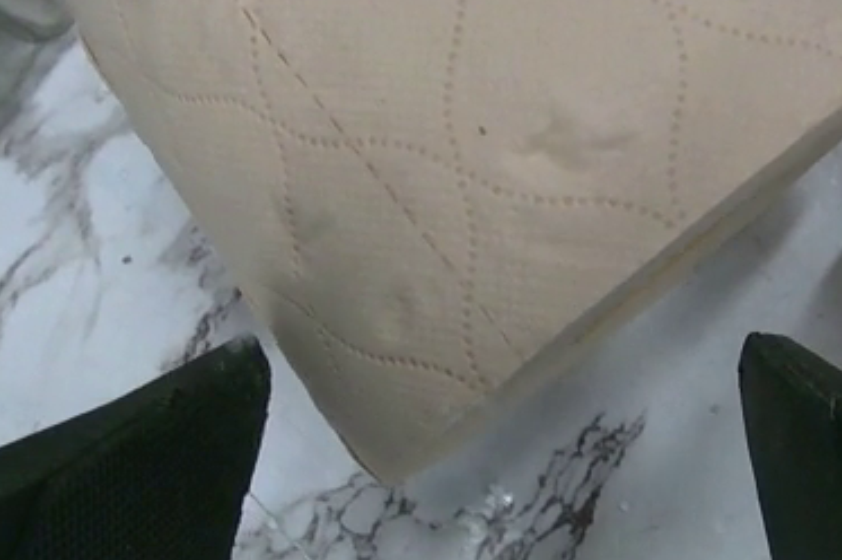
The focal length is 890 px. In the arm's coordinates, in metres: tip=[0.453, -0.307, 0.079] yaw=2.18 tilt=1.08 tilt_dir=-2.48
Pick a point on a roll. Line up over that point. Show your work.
Roll: pixel (457, 21)
Spot straight below the gripper: (504, 356)
Offset right in the image ≈ 0.001 m
Offset up in the image ≈ 0.040 m
Image right, in the arm's axes = (cos(yaw), sin(yaw)) = (cos(2.18), sin(2.18)) = (-0.572, 0.820)
Image up, in the arm's axes = (-sin(yaw), cos(yaw)) = (-0.820, -0.572)
Move = offset right * image right + offset up * image up = 0.001 * (-0.572, 0.820) + 0.040 * (-0.820, -0.572) = (-0.033, -0.022) m
New position = tip + move = (0.453, -0.307) + (-0.033, -0.022) = (0.420, -0.329) m
Distance to move = sqrt((-0.033)^2 + (-0.022)^2) = 0.040 m
Lined up to begin with (within 0.02 m)? 0.040 >= 0.02, so no
